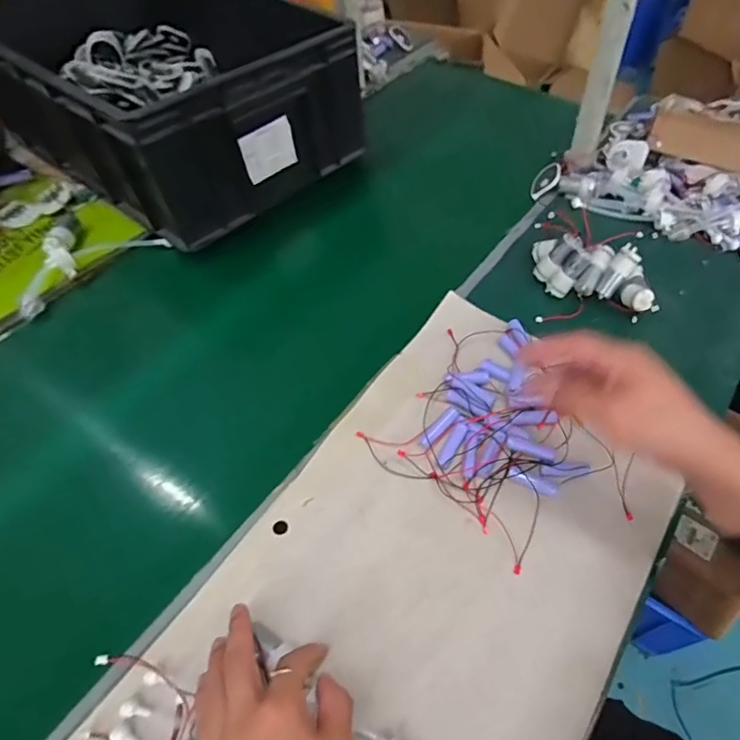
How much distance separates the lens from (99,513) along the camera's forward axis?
2.165ft

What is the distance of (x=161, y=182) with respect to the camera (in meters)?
0.665

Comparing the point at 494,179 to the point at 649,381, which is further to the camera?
the point at 494,179

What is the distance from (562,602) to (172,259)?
0.676m

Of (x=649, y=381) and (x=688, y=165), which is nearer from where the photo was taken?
(x=649, y=381)

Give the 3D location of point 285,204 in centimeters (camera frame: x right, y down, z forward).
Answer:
(-12.5, -25.5, 88.4)

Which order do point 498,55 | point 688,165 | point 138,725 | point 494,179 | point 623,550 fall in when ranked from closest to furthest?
point 138,725 < point 623,550 < point 688,165 < point 494,179 < point 498,55

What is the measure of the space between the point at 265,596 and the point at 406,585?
0.122 meters

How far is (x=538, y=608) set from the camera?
1.292ft

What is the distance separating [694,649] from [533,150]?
3.874ft

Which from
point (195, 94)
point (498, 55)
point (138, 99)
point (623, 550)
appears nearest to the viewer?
point (623, 550)

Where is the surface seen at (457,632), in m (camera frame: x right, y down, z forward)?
(0.073, 0.221, 0.389)

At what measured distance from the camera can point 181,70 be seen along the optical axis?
102.7 cm

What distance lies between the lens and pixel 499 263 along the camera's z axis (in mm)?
695

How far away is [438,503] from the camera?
18.47 inches

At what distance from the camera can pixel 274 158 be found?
2.507ft

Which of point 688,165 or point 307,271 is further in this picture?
point 307,271

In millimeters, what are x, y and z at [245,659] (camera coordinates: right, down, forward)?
(-86, 206, 347)

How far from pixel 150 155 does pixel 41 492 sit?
0.401 meters

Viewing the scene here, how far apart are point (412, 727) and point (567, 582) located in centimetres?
17.5

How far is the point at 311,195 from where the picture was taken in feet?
2.983

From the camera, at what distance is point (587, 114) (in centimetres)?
74.8

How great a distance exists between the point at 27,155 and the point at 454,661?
998mm
